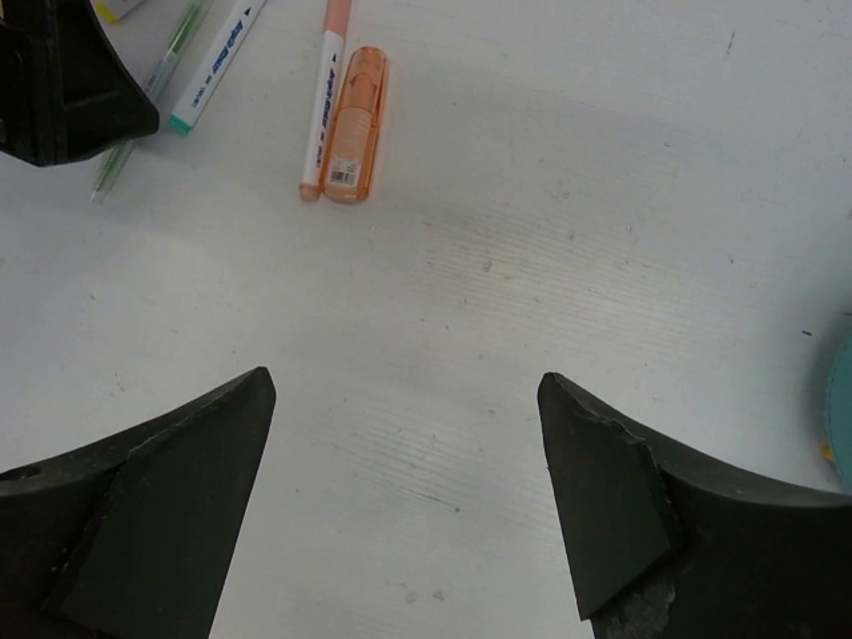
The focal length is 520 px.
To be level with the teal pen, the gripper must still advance 249 millimeters.
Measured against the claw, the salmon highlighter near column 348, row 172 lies left.
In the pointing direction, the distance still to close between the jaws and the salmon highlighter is 159 millimeters.
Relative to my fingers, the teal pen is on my left.
